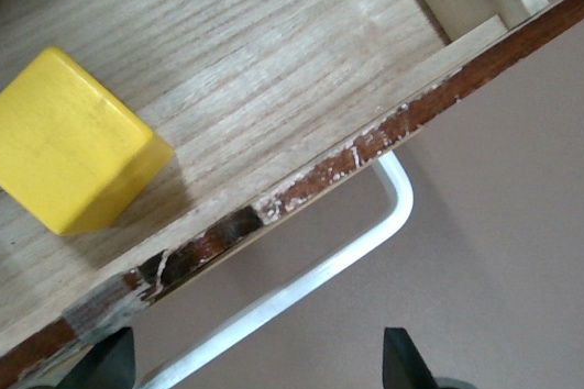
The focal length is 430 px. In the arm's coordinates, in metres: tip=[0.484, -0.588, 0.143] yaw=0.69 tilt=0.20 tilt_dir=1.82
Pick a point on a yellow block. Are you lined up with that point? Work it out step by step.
Yellow block: pixel (62, 141)
Where the gripper would land: (256, 327)
Offset right in the image ≈ -0.067 m
Offset up in the image ≈ 0.079 m
Image right, in the arm's axes = (cos(yaw), sin(yaw)) = (cos(0.69), sin(0.69)) = (0.771, 0.637)
Image up, in the arm's axes = (-sin(yaw), cos(yaw)) = (-0.637, 0.771)
Move = offset right × image right + offset up × image up = -0.067 × (0.771, 0.637) + 0.079 × (-0.637, 0.771) = (-0.102, 0.018) m
Target = tip + move = (0.484, -0.588) + (-0.102, 0.018) = (0.382, -0.570) m
Distance to move = √((-0.102)² + 0.018²) = 0.104 m
Lined up (within 0.02 m)? 0.104 ≥ 0.02, so no
